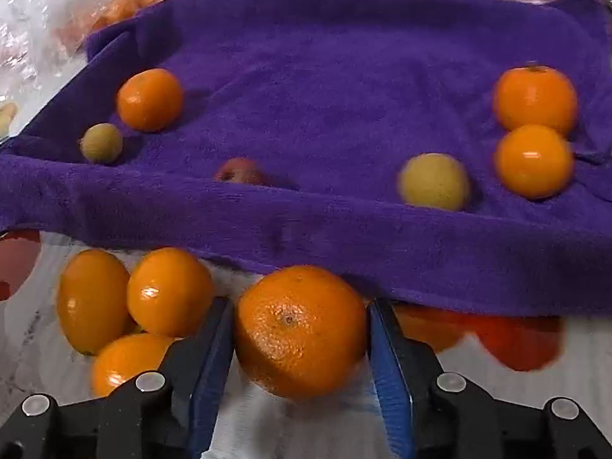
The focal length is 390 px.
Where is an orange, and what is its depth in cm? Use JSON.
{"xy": [301, 322], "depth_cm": 10.0}
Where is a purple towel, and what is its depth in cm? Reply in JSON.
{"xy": [326, 84], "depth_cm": 22.3}
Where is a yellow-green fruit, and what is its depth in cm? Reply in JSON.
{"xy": [432, 179], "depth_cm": 13.9}
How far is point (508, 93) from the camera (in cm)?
15.9
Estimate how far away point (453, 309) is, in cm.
12.5
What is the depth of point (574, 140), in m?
0.155
